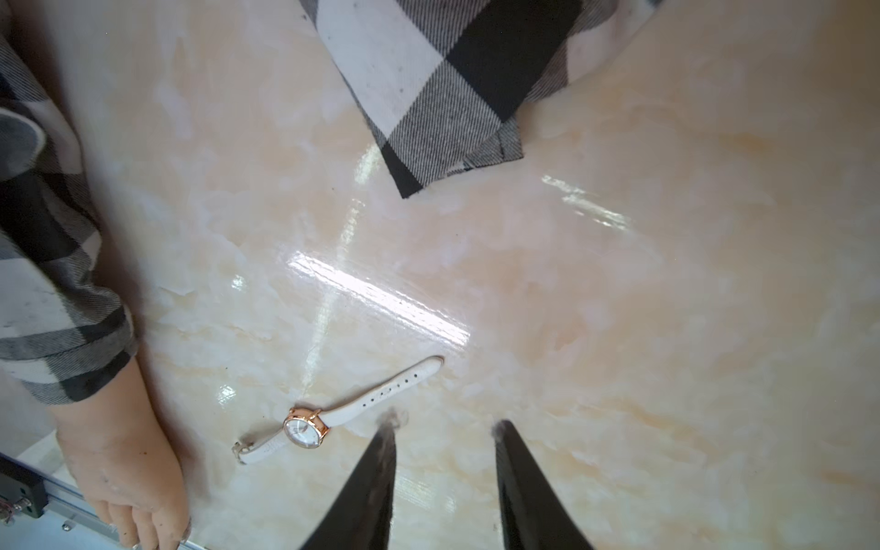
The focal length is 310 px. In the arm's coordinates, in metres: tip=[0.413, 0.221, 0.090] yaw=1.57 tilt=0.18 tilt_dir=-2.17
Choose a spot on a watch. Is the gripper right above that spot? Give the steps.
Watch: at (307, 425)
Where the gripper would land: (463, 317)
Gap right in the picture ≈ -0.109 m
Gap up in the picture ≈ -0.091 m
Picture right, in the arm's axes = (cos(yaw), sin(yaw)) = (cos(1.57), sin(1.57)) = (0.001, 1.000)
Picture up, in the arm's axes = (-sin(yaw), cos(yaw)) = (-1.000, 0.001)
Move = gap right × picture right + gap up × picture up = -0.109 × (0.001, 1.000) + (-0.091) × (-1.000, 0.001) = (0.091, -0.109) m
Goal = tip + move = (0.413, 0.221) + (0.091, -0.109) = (0.504, 0.112) m
Distance to move = √(0.091² + (-0.109)²) = 0.142 m
Lined up (within 0.02 m)? 0.142 ≥ 0.02, so no
